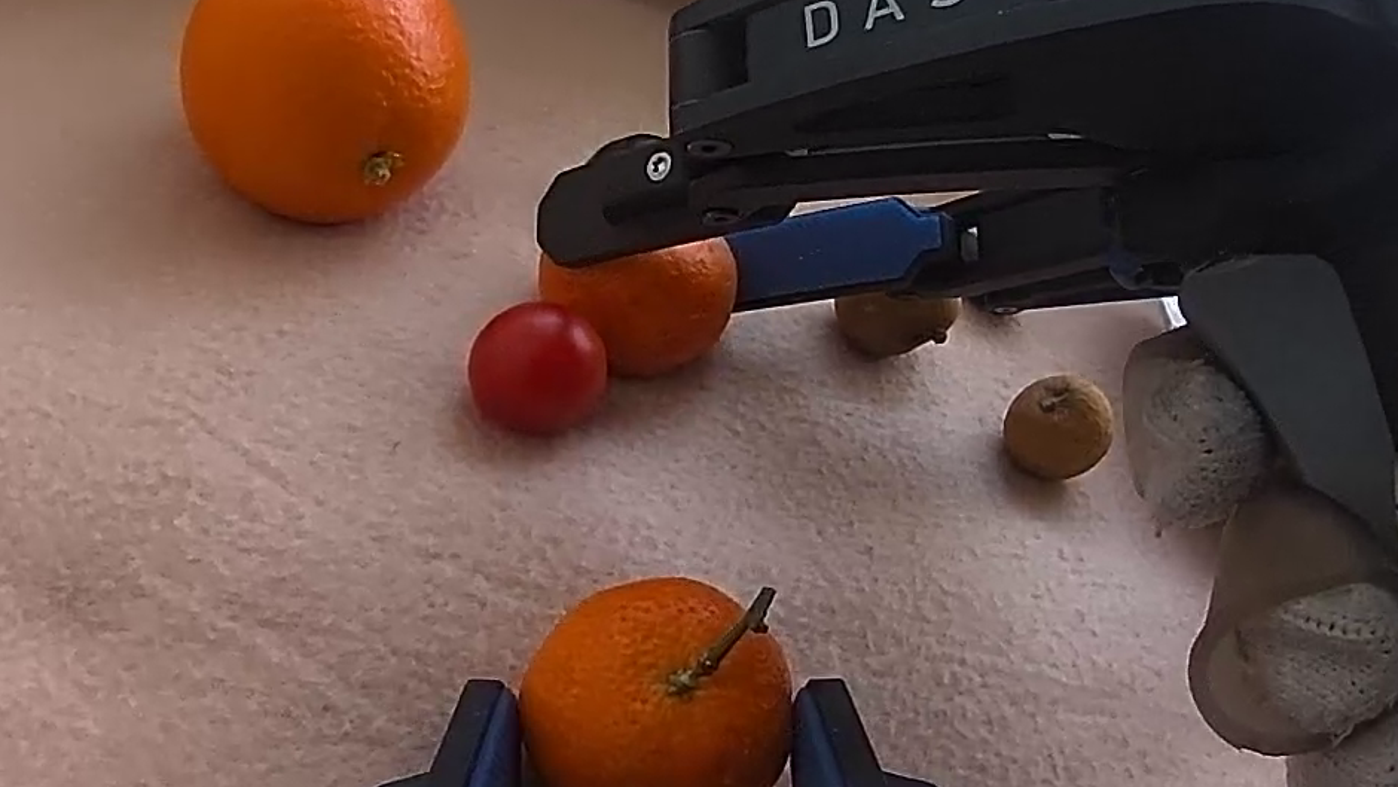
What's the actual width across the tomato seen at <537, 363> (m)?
0.025
